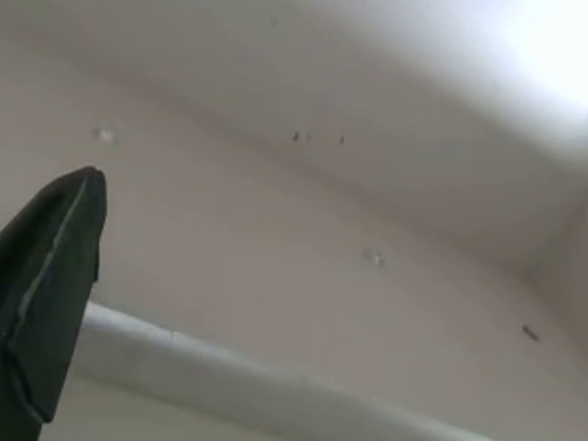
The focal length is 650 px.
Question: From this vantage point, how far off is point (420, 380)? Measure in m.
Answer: 0.178 metres

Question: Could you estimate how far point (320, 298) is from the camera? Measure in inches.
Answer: 7.3 inches

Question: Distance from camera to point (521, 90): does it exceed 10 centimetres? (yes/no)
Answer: yes

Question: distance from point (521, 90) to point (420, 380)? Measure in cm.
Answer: 15.5 centimetres

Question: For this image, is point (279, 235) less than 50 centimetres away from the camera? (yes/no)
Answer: yes

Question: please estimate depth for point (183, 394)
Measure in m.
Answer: 0.146 metres

